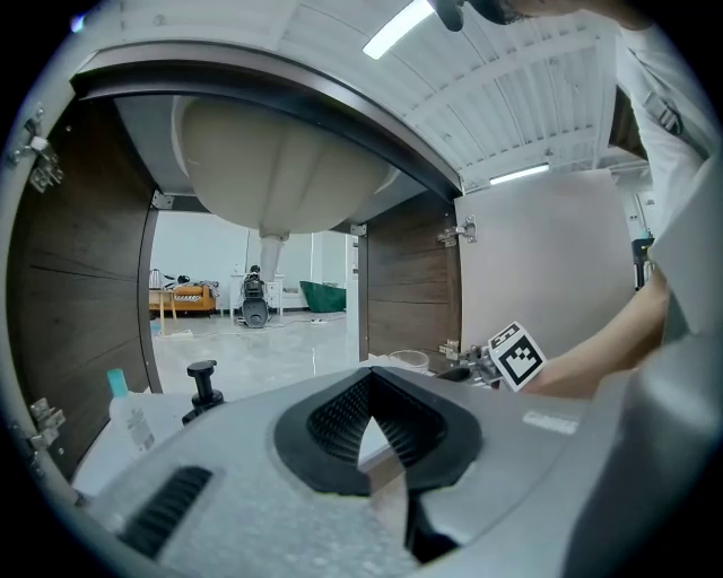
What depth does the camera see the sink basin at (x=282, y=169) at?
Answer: Around 0.22 m.
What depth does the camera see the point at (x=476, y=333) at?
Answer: Around 0.34 m.
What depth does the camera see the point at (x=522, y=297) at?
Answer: Around 0.26 m.
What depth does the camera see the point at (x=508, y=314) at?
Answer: Around 0.28 m.
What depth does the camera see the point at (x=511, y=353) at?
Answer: Around 0.18 m.
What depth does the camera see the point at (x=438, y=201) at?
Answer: Around 0.43 m.
